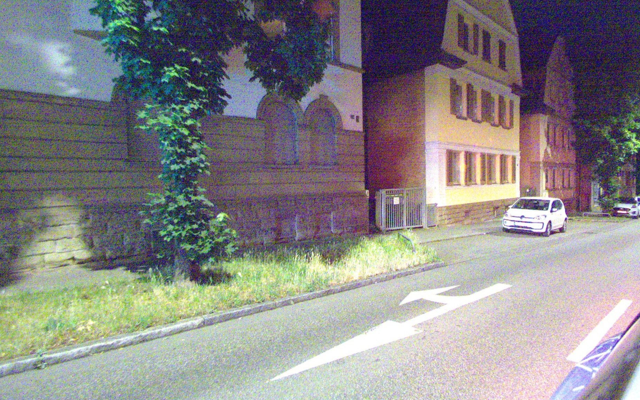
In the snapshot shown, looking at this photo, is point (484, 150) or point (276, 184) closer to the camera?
point (276, 184)

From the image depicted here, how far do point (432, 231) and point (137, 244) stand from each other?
10.0 metres

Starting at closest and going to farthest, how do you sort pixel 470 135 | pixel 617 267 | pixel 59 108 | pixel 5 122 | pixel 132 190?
1. pixel 5 122
2. pixel 59 108
3. pixel 132 190
4. pixel 617 267
5. pixel 470 135

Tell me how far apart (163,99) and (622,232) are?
18.3m

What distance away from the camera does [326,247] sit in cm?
825

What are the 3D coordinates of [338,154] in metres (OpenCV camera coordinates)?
(0.56, -1.36, 10.74)

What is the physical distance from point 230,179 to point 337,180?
368 cm

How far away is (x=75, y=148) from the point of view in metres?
6.17

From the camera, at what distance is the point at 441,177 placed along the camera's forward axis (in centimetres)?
1488

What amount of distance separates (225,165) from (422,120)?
33.1 feet

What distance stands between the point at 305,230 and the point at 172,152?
223 inches

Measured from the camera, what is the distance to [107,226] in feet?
21.3

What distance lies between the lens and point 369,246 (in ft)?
26.0

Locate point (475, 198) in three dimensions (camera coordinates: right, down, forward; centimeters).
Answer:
(759, -8, 1702)

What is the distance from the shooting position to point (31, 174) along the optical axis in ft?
18.9

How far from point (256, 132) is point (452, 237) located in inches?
290

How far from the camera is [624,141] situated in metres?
22.7

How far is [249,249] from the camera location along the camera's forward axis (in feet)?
26.9

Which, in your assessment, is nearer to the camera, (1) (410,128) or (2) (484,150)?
(1) (410,128)

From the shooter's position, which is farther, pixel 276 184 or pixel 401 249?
pixel 276 184

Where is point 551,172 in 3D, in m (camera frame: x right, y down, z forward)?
(16.52, -1.91, 25.01)

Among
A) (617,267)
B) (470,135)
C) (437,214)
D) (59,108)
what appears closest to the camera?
(59,108)

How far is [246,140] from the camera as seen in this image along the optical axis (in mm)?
8532
